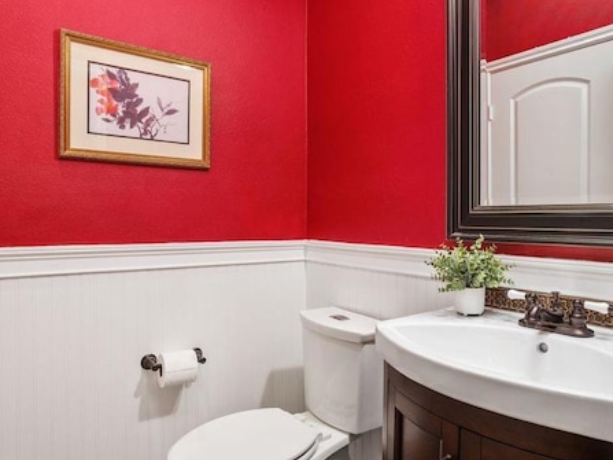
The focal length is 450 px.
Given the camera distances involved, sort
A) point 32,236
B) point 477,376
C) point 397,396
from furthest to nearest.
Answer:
point 32,236, point 397,396, point 477,376

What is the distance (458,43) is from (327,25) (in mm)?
764

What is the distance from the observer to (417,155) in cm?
158

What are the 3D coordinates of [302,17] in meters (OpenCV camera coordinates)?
(-0.02, -1.00, 2.10)

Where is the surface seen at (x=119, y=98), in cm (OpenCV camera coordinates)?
(-67, -47, 164)

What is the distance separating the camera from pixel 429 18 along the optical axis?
4.97ft

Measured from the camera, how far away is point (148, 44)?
1.69 m

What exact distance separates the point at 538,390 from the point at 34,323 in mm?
1480

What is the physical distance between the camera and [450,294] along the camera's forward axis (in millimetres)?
1411

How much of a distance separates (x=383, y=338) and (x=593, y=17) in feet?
3.25

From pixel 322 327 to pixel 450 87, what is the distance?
0.91 metres

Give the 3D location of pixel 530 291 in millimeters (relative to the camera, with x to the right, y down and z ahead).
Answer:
(621, 171, 1237)

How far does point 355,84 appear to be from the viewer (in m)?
1.83

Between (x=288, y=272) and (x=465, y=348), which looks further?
(x=288, y=272)

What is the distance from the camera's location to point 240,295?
1932 mm

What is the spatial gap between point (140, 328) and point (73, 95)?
0.85 meters

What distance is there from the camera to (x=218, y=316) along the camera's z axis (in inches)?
73.9

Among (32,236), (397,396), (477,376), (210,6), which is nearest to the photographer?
(477,376)

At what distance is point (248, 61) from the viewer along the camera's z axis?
6.38 feet

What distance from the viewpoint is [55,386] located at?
1.55m

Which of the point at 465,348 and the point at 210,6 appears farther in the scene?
the point at 210,6

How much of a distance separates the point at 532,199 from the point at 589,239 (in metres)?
0.21

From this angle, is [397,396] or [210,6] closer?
[397,396]
